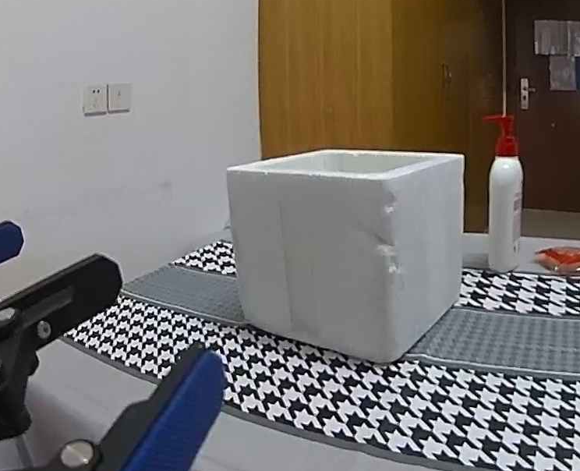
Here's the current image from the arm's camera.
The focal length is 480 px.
1. depth of the surface at (539,56)
approx. 3.35 m
2. From the camera, how far is the surface at (101,235)?
approx. 1.36 m
3. Guess how far the surface at (118,30) is from the lens.
approx. 1.30 m
